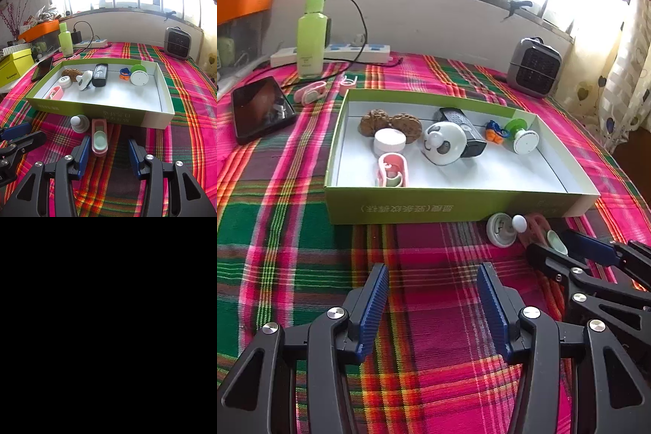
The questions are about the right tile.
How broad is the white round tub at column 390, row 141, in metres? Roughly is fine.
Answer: 0.03 m
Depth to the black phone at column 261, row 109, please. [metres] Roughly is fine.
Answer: 0.20 m
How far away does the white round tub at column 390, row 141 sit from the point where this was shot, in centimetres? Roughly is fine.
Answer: 18 cm
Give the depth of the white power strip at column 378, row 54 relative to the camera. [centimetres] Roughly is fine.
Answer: 36 cm
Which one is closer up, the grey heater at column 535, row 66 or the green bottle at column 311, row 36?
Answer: the green bottle
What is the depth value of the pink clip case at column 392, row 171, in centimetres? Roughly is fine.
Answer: 17 cm
